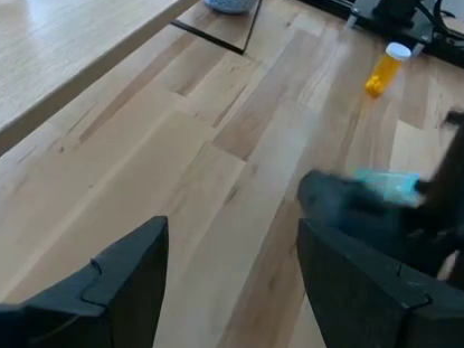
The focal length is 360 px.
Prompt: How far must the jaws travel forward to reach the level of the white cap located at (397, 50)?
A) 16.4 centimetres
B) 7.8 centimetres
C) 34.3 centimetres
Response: C) 34.3 centimetres

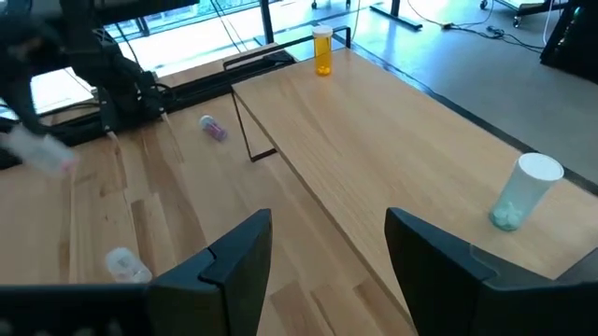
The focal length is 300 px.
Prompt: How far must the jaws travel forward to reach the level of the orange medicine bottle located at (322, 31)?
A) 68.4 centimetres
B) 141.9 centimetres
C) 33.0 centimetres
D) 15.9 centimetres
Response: C) 33.0 centimetres

